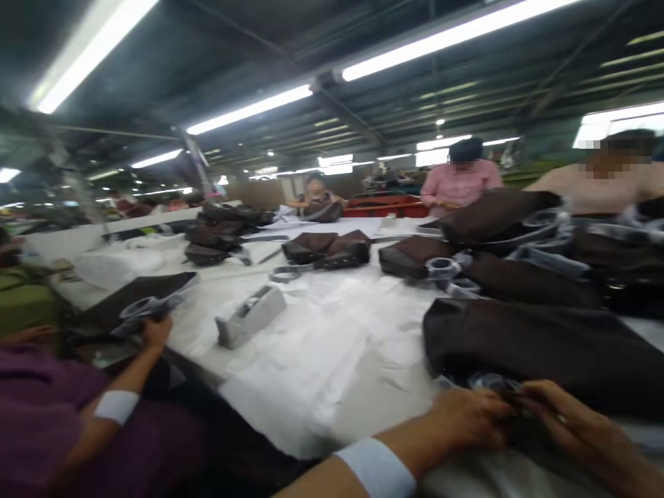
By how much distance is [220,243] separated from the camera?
1.127m

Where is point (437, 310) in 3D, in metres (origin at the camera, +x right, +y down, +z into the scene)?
(0.216, 0.169, 0.490)

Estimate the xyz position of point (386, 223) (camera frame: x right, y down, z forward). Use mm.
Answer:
(358, -228, 1528)

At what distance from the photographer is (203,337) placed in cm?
54.2

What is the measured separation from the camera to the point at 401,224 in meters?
1.470

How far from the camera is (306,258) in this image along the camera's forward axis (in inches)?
35.86

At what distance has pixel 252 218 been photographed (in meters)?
1.517

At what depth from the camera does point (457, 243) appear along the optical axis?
2.790ft

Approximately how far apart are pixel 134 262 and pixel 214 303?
64.1 cm

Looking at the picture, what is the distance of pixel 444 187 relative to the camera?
171.7 cm

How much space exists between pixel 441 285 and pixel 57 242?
1.891m

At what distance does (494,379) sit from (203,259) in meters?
1.133

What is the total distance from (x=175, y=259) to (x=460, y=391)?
4.633ft

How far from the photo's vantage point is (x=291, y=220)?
1801 millimetres

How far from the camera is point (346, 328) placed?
1.745 feet

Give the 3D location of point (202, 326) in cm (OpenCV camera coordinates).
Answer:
(-37.5, 29.9, 58.3)

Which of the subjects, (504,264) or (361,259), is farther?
(361,259)

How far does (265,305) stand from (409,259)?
0.474m

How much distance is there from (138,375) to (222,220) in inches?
51.04
